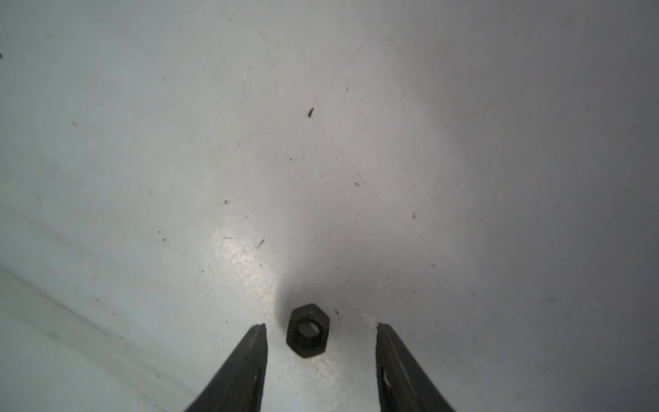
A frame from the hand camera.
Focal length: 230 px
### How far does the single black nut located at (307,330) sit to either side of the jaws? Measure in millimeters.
8 mm left.

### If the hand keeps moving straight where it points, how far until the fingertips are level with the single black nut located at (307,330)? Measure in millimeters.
7 mm.

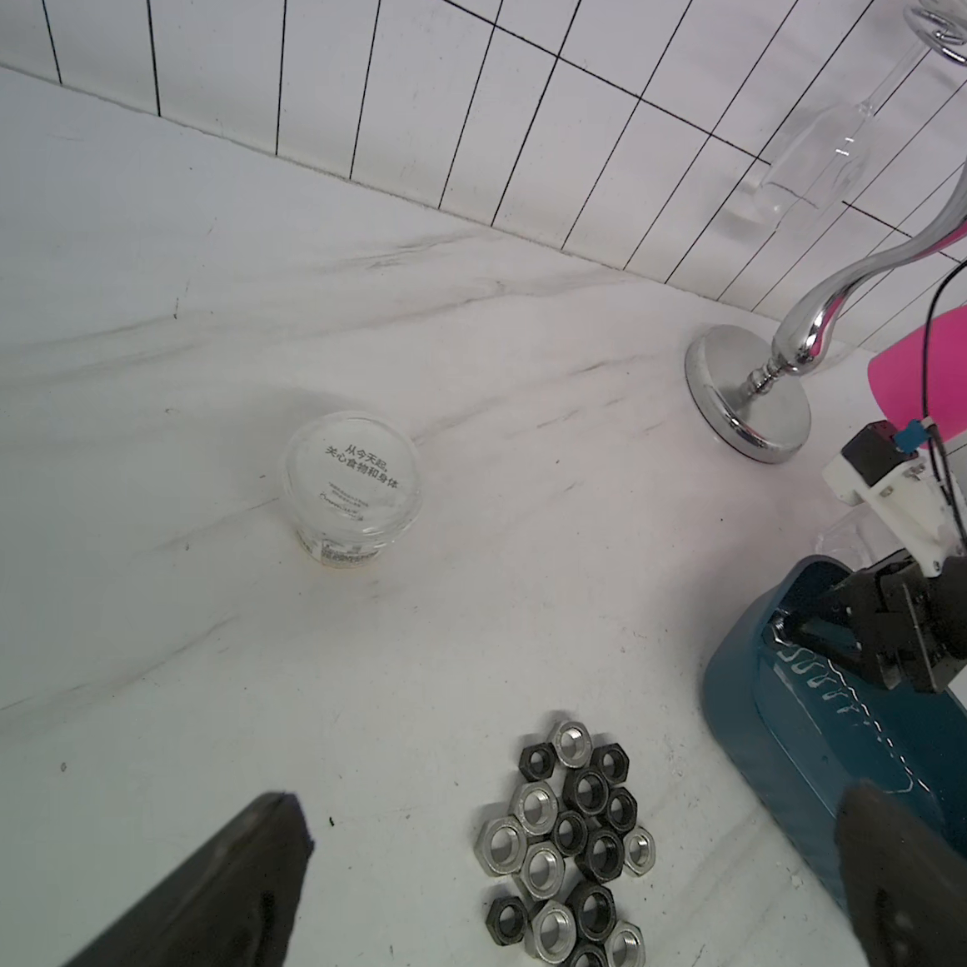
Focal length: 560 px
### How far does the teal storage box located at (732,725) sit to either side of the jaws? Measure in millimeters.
115 mm right.

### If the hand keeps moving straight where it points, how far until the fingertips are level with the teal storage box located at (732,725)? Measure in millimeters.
196 mm.

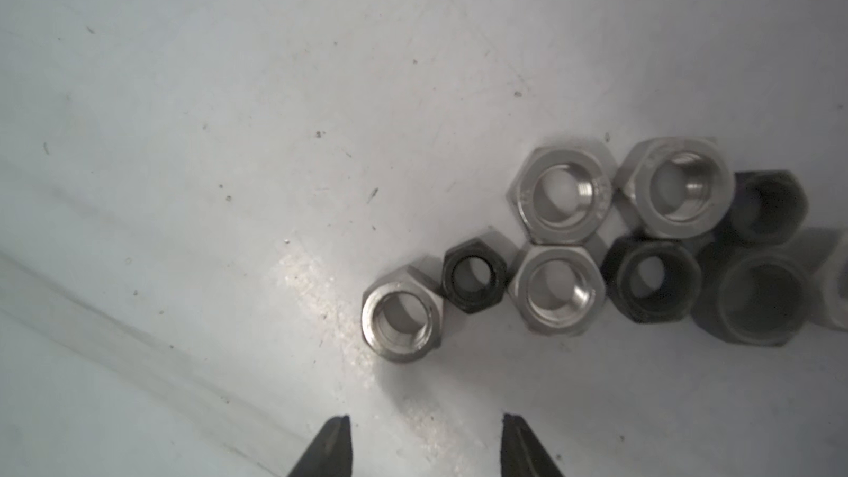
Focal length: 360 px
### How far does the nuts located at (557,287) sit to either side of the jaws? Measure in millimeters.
36 mm right.

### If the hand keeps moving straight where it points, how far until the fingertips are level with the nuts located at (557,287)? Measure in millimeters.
25 mm.

